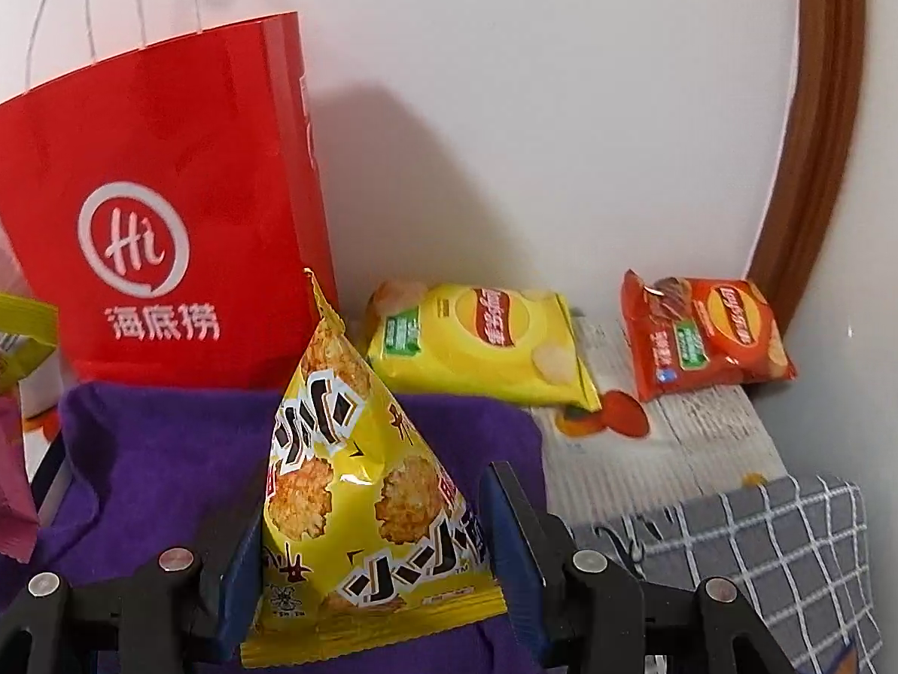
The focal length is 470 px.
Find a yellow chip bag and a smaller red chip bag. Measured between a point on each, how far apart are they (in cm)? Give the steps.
Yellow chip bag: pixel (506, 345), depth ~ 34.0 cm
Smaller red chip bag: pixel (694, 331), depth ~ 33.9 cm
Offset across the image ~ 17.9 cm
Depth offset = 34.0 - 33.9 = 0.1 cm
Distance = sqrt(offset across the image**2 + depth offset**2) = sqrt(17.9**2 + 0.1**2) = 17.9 cm
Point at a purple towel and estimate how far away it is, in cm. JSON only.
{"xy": [154, 457], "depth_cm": 31.4}
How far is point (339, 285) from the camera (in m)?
0.425
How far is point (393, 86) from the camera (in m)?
0.319
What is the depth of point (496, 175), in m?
0.363
